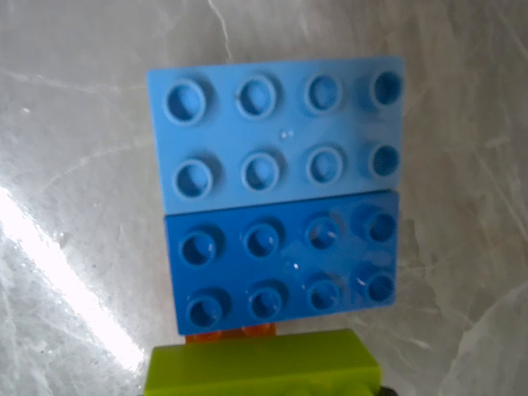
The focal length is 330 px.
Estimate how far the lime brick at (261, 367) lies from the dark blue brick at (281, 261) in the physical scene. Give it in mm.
approx. 27 mm

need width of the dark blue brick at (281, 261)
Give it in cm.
approx. 3.0 cm

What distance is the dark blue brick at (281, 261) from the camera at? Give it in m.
approx. 0.087 m

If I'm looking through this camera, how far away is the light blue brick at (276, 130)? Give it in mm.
approx. 80 mm

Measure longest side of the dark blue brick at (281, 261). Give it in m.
approx. 0.060 m

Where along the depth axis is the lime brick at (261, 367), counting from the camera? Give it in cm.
approx. 8.6 cm

